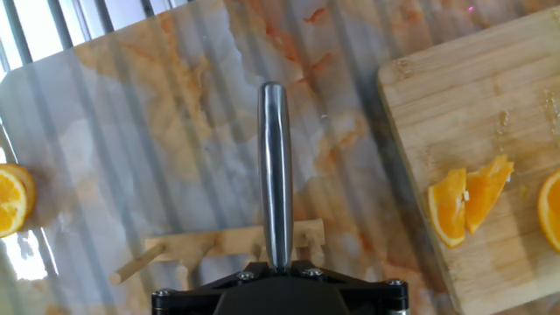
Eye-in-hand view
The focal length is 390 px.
### How far is it from the spot at pixel (127, 82) over to the spot at pixel (200, 143) in mm? Use a full sentence.
In the real scene, the spot at pixel (127, 82) and the spot at pixel (200, 143) are separated by 88mm, point to point.

### Where along the depth axis is the spot at pixel (127, 82), counting from the camera in mm? Use a full sentence.
Along the camera's viewing axis, the spot at pixel (127, 82) is 367mm out.

### dist the spot at pixel (48, 89) to the spot at pixel (252, 67) in mm? Use a full sentence.
Between the spot at pixel (48, 89) and the spot at pixel (252, 67), the distance is 190mm.

### Please estimate how far the spot at pixel (147, 252) lies from the spot at pixel (87, 283). Use mm. Use a full sentence.
Taking depth into account, the spot at pixel (147, 252) and the spot at pixel (87, 283) are 81mm apart.

### At what distance from the camera does the spot at pixel (147, 252) appear in mm? Tell me briefly.
The depth at the spot at pixel (147, 252) is 335mm.

### How far back from the lens is the spot at pixel (252, 67) in mm? Use a full sentence.
In this image, the depth of the spot at pixel (252, 67) is roughly 366mm.

### Estimate the distance from the camera to the spot at pixel (200, 143). Use mm. Use a full sentence.
The distance between the lens and the spot at pixel (200, 143) is 366mm.

### Tell me the distance from the viewpoint to the spot at pixel (48, 89). Use mm. Use a full sentence.
The range from the camera to the spot at pixel (48, 89) is 367mm.

